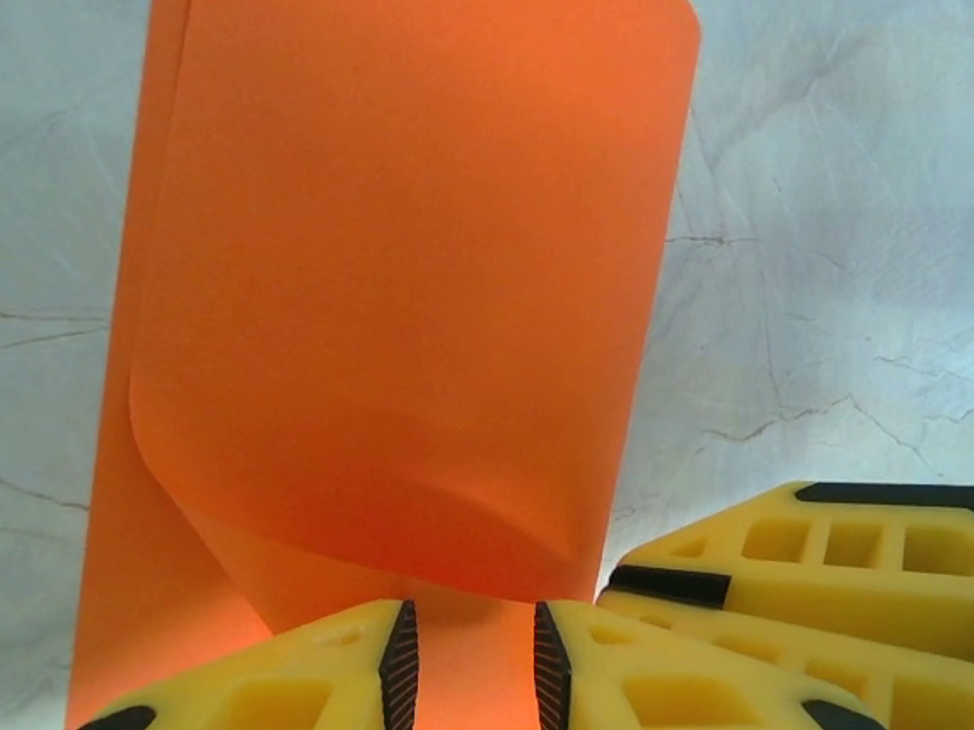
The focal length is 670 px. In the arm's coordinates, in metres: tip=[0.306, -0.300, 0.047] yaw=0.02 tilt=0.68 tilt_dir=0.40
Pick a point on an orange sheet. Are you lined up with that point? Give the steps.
Orange sheet: pixel (401, 181)
Where the gripper would land, going straight down: (379, 560)
Offset right in the image ≈ 0.005 m
Offset up in the image ≈ 0.062 m
Image right, in the arm's axes = (cos(yaw), sin(yaw)) = (cos(0.02), sin(0.02)) = (1.000, 0.020)
Image up, in the arm's axes = (-sin(yaw), cos(yaw)) = (-0.020, 1.000)
Move = offset right × image right + offset up × image up = 0.005 × (1.000, 0.020) + 0.062 × (-0.020, 1.000) = (0.004, 0.062) m
New position = tip + move = (0.306, -0.300) + (0.004, 0.062) = (0.310, -0.238) m
Length of the move = √(0.004² + 0.062²) = 0.062 m
Lined up (within 0.02 m)? 0.062 ≥ 0.02, so no
